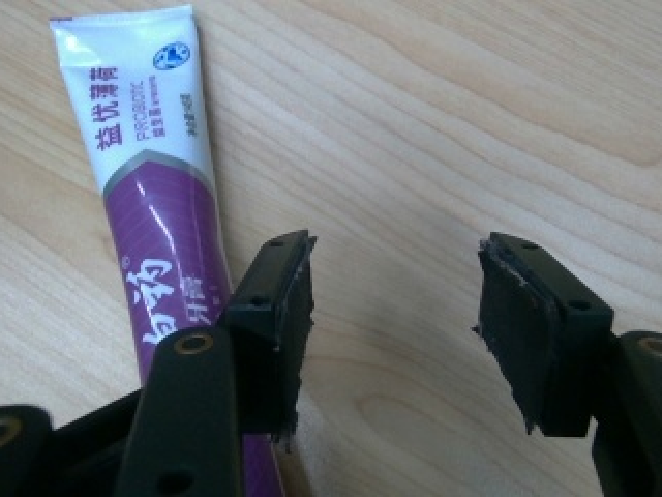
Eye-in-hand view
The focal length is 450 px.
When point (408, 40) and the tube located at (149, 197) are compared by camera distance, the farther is point (408, 40).
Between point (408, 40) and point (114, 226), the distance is twelve centimetres.
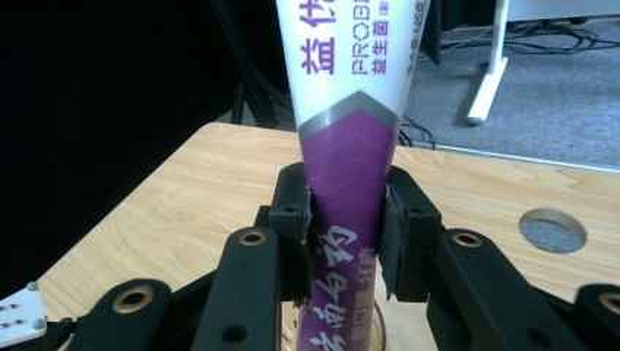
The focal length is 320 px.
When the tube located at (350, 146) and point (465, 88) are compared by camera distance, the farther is point (465, 88).
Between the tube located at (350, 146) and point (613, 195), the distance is thirty-five centimetres.
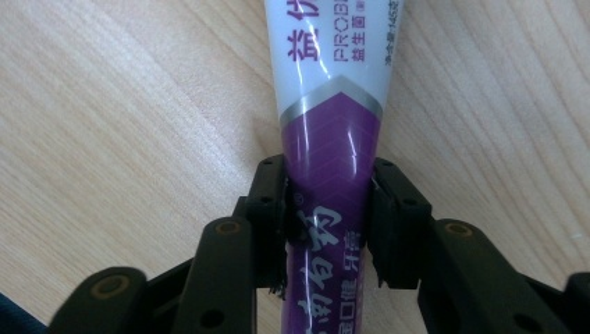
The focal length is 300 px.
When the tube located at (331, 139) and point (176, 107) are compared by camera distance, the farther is point (176, 107).
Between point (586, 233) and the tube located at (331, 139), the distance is twelve centimetres.
